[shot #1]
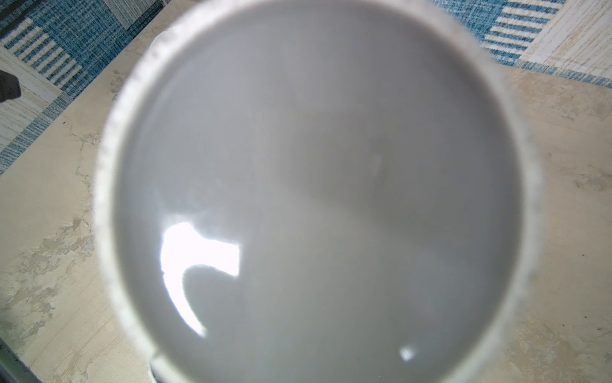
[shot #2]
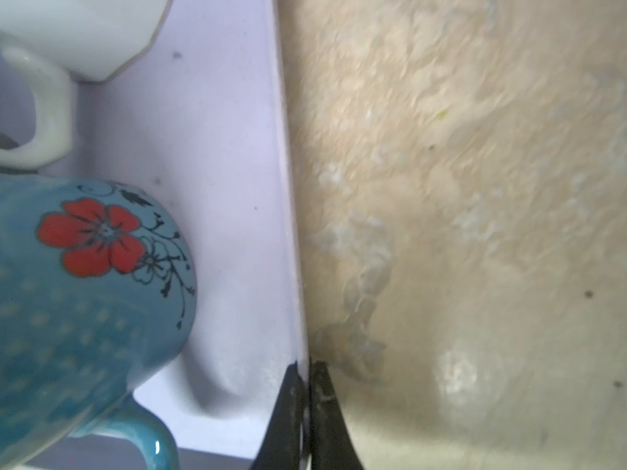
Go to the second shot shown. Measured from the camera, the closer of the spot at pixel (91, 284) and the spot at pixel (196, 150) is the spot at pixel (91, 284).
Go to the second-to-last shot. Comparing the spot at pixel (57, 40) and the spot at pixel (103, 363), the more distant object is the spot at pixel (57, 40).
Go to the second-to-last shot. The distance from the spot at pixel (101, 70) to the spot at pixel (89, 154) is 0.276 meters.
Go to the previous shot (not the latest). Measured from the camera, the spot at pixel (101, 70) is 0.536 meters away.
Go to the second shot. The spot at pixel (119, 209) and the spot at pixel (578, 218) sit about 0.144 meters from each other.
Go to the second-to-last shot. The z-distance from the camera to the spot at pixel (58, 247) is 0.340 meters.
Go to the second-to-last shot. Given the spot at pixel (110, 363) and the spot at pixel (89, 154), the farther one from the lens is the spot at pixel (89, 154).
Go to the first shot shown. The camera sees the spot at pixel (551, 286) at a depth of 0.256 meters.
